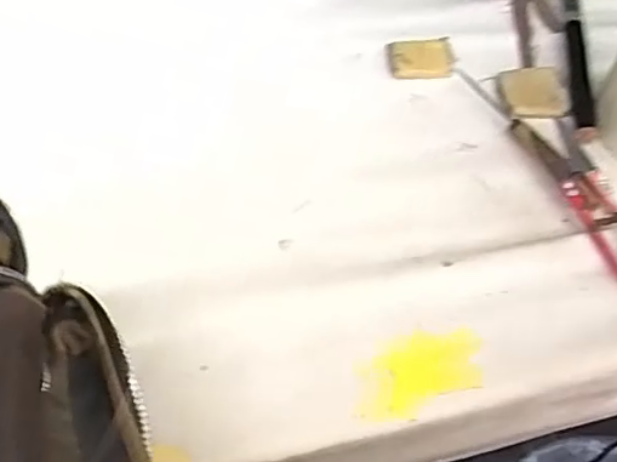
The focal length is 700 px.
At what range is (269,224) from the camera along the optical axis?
15.22 inches

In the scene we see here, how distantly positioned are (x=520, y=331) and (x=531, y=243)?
5.3 cm

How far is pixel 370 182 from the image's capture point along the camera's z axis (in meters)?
0.406

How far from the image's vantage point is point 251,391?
1.082 ft

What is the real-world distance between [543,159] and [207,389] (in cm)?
22.4

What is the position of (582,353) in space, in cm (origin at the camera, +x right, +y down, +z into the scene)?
(13.4, 6.1, 34.8)

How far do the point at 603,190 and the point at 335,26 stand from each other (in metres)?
0.211

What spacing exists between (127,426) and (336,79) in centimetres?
28.9

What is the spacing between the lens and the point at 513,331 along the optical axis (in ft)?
1.152

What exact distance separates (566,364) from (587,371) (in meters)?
0.010

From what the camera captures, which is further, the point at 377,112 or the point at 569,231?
the point at 377,112

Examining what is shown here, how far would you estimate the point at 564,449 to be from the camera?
700 millimetres

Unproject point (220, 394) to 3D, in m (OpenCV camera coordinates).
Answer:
(-0.043, 0.079, 0.329)

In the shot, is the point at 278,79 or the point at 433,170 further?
the point at 278,79

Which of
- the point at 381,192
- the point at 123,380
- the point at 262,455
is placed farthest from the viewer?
the point at 381,192

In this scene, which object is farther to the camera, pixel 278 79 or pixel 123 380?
pixel 278 79

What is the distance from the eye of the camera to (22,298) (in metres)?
0.220

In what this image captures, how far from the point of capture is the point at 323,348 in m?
0.341

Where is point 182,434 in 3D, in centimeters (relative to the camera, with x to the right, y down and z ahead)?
(-6.0, 9.6, 32.1)

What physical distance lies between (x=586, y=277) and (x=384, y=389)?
0.124 m

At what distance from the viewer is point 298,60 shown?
1.536ft

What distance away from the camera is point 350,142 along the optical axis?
1.380 ft

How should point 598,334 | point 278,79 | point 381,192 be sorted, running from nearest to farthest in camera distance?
point 598,334
point 381,192
point 278,79
